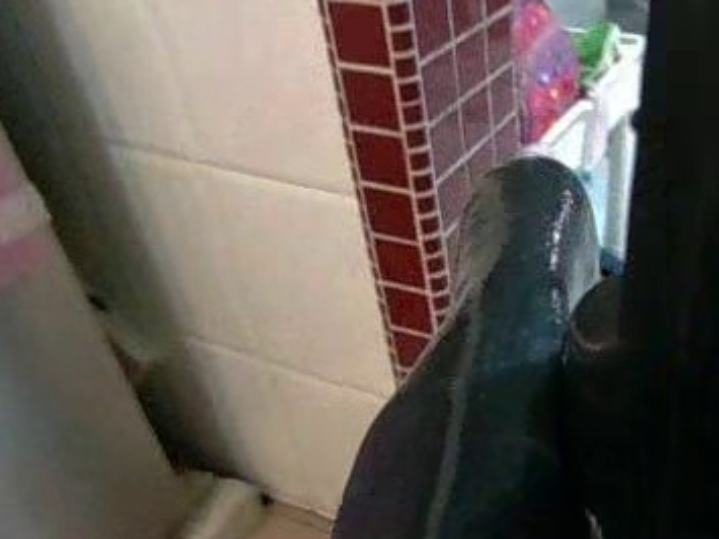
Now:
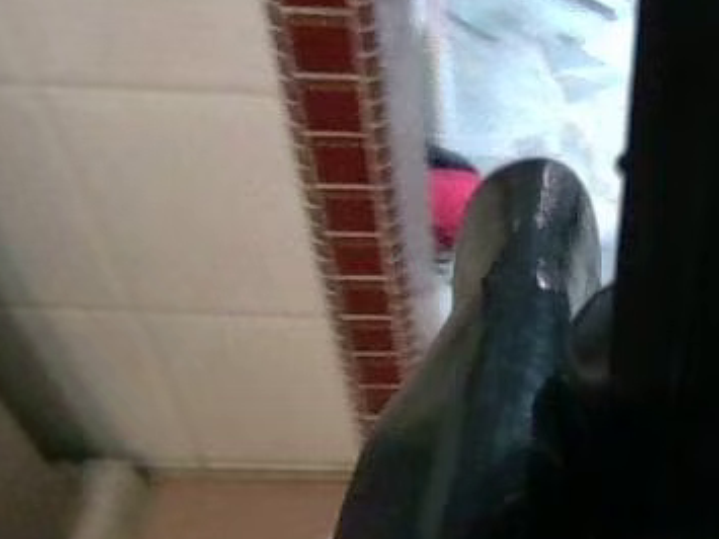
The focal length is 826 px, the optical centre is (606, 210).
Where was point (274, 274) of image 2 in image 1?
[356, 350]
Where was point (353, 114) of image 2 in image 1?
[403, 219]
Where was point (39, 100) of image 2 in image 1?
[196, 170]
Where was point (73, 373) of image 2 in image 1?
[223, 399]
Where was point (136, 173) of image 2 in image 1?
[258, 240]
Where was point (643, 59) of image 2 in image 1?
on the gripper
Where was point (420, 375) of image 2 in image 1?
on the gripper
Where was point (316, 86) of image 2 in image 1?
[375, 189]
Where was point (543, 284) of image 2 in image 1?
on the gripper
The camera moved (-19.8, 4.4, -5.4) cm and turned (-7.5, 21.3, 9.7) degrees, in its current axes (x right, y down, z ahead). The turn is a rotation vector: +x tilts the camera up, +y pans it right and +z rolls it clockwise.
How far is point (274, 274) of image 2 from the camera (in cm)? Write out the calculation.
Match in image 1: (356, 350)
Lens distortion: small
Without the rotation = (356, 350) rotated by (7.5, -21.3, -9.7) degrees = (-6, 334)
Parallax in x = -6 - 274 = -280 px
Pixels from centre = -6 - 606 = -612 px
Depth = (focal length * move right - pixels from centre * move ahead) / parallax = (826 * (-19.8) - (-612) * (-5.4)) / (-280) = (-16354.8 - 3304.8) / (-280) = -19659.6 / (-280) = 70.2 cm
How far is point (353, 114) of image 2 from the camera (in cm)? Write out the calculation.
Match in image 1: (403, 219)
Lens distortion: small
Without the rotation = (403, 219) rotated by (7.5, -21.3, -9.7) degrees = (20, 172)
Parallax in x = 20 - 353 = -333 px
Pixels from centre = 20 - 606 = -586 px
Depth = (focal length * move right - pixels from centre * move ahead) / parallax = (826 * (-19.8) - (-586) * (-5.4)) / (-333) = (-16354.8 - 3164.4) / (-333) = -19519.2 / (-333) = 58.6 cm
